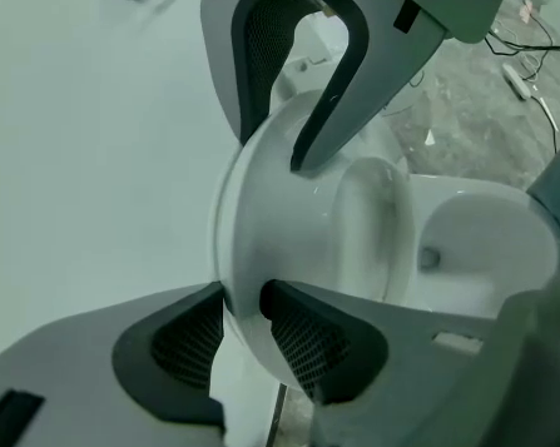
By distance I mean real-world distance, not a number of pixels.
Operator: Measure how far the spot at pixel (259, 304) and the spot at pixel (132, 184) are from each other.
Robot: 32.0 centimeters
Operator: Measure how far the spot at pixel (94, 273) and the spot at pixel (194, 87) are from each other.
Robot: 47.8 centimeters
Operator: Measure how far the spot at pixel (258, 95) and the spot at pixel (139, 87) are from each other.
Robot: 36.7 centimeters
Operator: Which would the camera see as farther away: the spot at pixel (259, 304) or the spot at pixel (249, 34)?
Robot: The spot at pixel (259, 304)
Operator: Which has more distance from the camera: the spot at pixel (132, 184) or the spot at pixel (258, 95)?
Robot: The spot at pixel (132, 184)
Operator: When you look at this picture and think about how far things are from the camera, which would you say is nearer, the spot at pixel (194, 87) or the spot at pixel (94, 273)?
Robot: The spot at pixel (94, 273)
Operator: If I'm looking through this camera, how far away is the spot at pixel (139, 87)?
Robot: 25.2 centimeters
